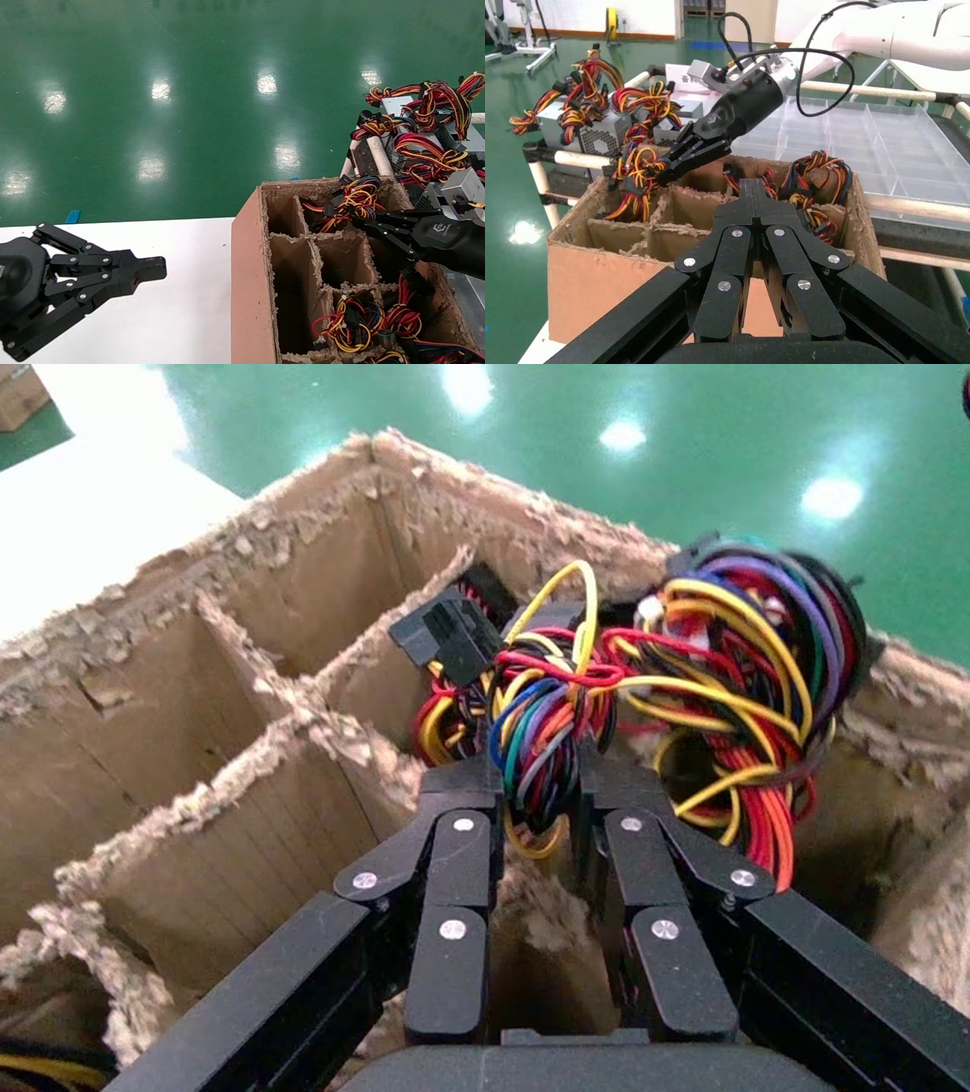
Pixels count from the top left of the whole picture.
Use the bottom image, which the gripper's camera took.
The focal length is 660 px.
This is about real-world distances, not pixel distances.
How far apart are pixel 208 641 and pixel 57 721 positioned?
5.8 cm

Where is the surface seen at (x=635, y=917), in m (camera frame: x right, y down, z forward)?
(0.021, 0.026, 0.091)

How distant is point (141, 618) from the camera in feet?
0.768

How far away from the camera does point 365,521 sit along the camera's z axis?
27.7 centimetres

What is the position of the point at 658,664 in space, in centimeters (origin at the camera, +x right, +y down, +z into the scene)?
(4.3, -1.5, 16.3)

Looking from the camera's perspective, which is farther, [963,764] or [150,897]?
[150,897]

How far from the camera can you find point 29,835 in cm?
24.1

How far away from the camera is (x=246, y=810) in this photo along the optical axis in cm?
20.1

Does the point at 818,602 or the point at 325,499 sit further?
the point at 325,499

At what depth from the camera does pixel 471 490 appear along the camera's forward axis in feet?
0.787

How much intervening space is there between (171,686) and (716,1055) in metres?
0.242

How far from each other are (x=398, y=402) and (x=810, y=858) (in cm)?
241.4

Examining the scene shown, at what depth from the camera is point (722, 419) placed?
1.952 metres

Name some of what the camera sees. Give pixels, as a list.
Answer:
- black connector [446,636]

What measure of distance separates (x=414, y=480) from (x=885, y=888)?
0.706ft

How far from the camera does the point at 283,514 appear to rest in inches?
10.01

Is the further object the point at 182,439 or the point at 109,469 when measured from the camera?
the point at 182,439

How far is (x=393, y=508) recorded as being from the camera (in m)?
0.275
